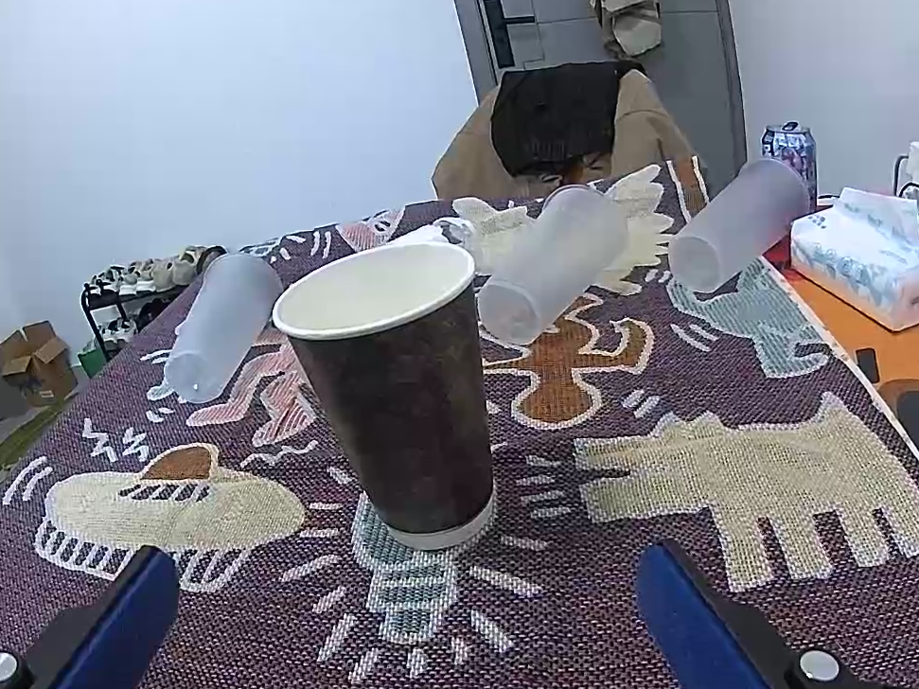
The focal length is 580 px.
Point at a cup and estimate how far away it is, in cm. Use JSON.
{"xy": [381, 326], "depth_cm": 20.6}
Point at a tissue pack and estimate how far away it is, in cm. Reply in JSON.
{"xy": [859, 249], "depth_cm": 35.0}
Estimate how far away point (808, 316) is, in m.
0.368
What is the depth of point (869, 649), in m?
0.162
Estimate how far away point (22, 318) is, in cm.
245.0
